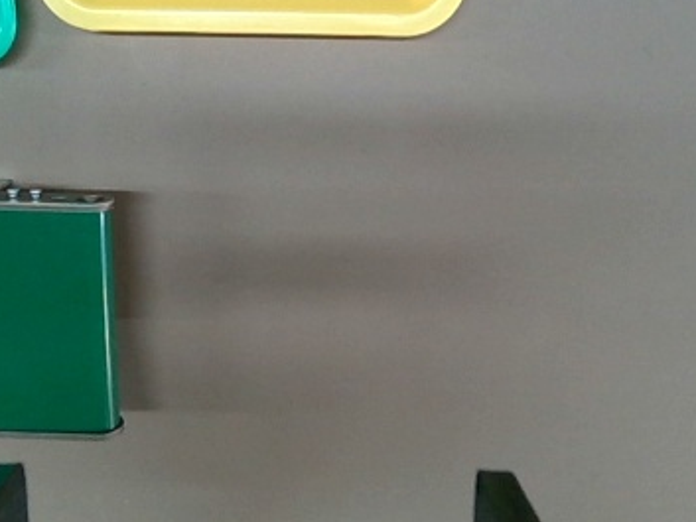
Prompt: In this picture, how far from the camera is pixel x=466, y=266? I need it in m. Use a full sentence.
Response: Measured from the camera, pixel x=466, y=266 is 0.541 metres away.

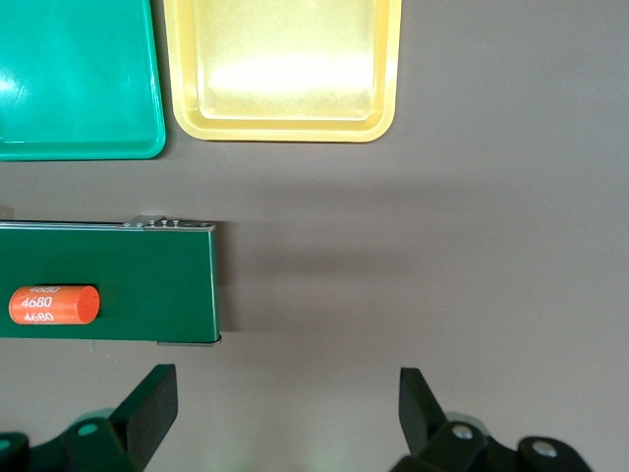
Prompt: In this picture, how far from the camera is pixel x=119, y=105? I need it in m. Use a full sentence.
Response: Measured from the camera, pixel x=119, y=105 is 0.475 metres away.

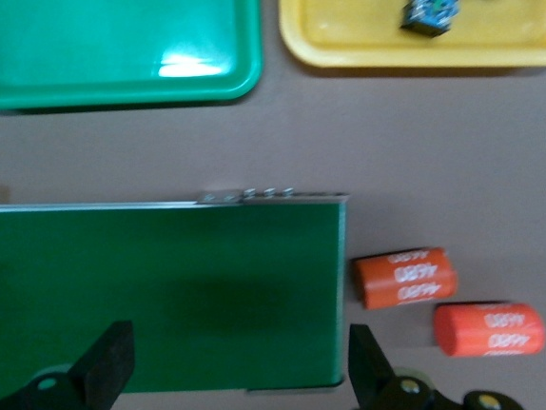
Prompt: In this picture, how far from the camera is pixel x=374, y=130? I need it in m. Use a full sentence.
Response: Measured from the camera, pixel x=374, y=130 is 0.332 metres away.

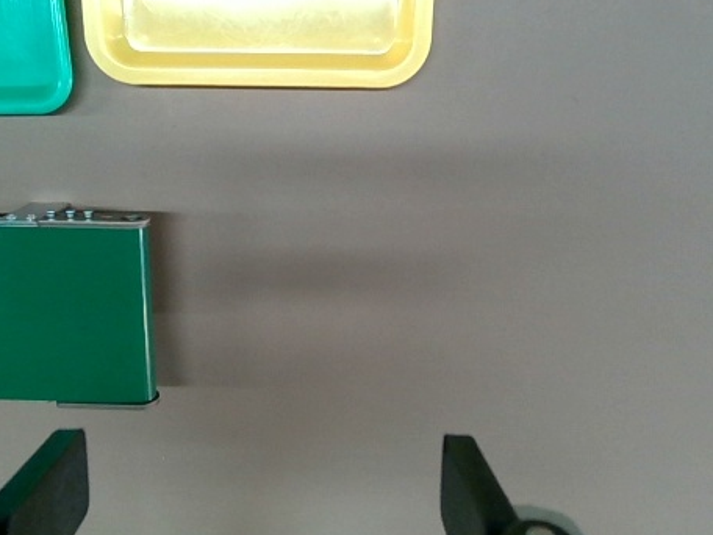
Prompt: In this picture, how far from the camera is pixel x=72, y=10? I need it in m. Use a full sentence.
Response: Measured from the camera, pixel x=72, y=10 is 0.449 metres away.

